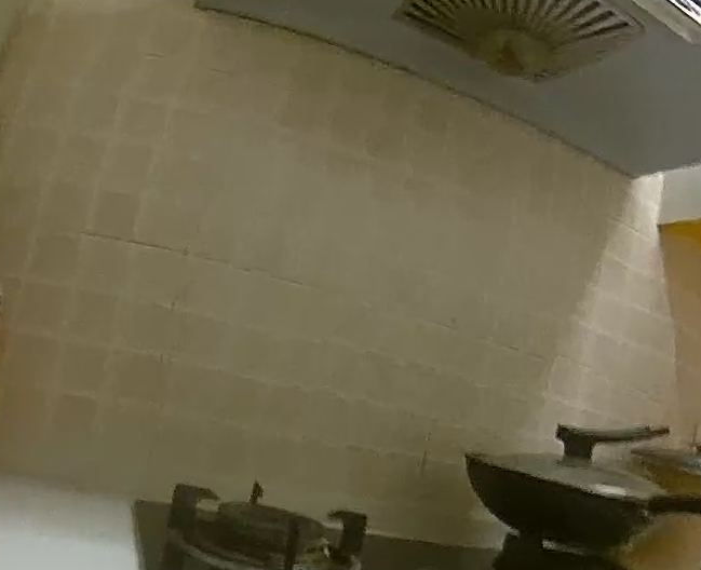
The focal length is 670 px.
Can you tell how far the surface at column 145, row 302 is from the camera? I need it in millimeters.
932 millimeters
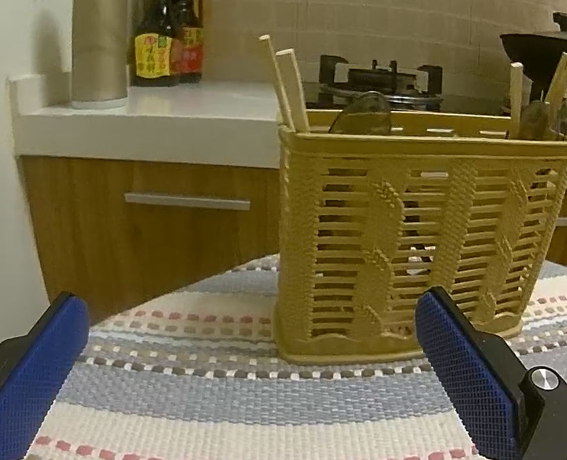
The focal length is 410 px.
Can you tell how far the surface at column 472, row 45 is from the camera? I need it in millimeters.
880 millimeters
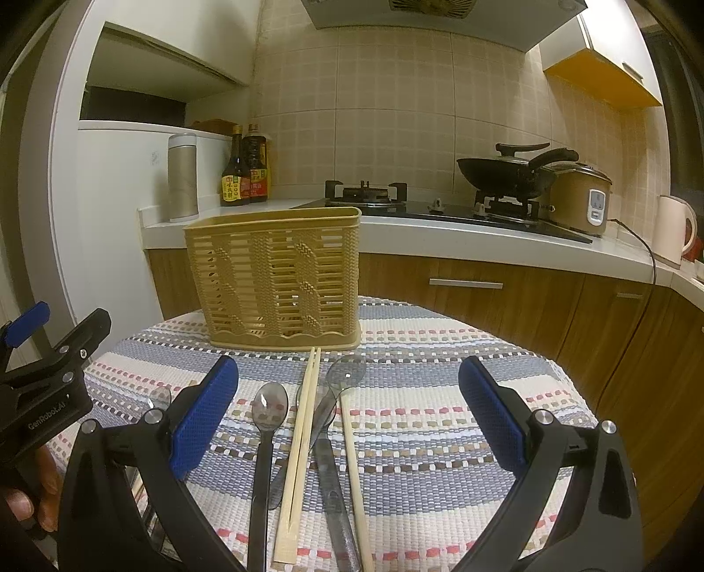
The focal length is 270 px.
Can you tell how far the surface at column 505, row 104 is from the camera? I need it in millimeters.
761 millimeters
